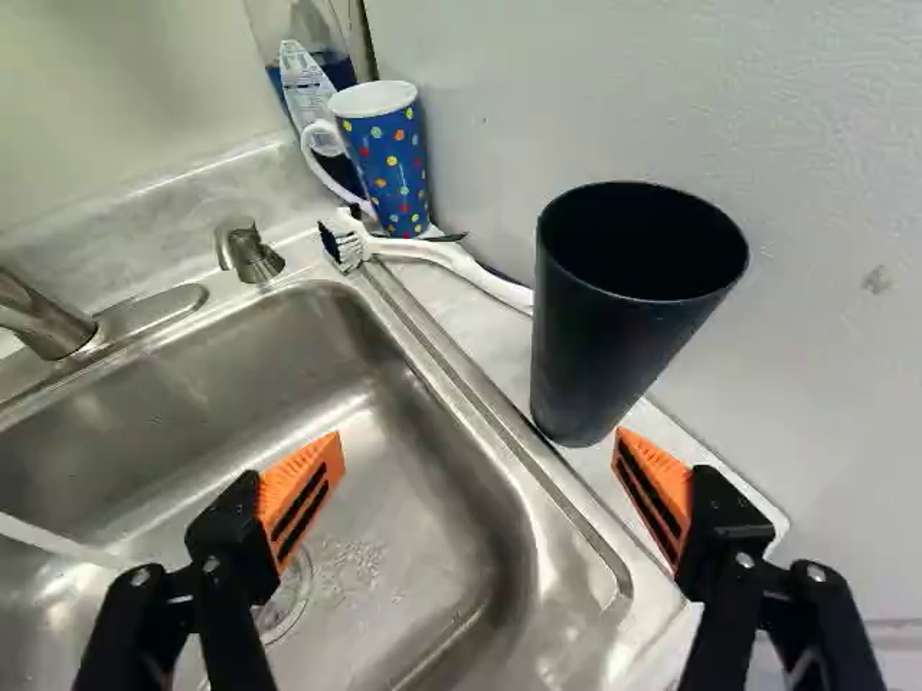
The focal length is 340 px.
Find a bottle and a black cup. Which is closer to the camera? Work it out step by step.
Bottle: pixel (306, 72), depth ≈ 34.1 cm
Black cup: pixel (618, 317), depth ≈ 13.8 cm
Comparison: 13.8 < 34.1
Closer to the camera: black cup
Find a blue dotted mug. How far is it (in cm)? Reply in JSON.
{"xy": [391, 166], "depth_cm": 35.4}
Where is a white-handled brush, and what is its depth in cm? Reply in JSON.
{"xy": [453, 261], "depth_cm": 37.3}
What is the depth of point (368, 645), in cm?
36.8
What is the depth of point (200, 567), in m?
0.099
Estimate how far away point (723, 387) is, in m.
0.227
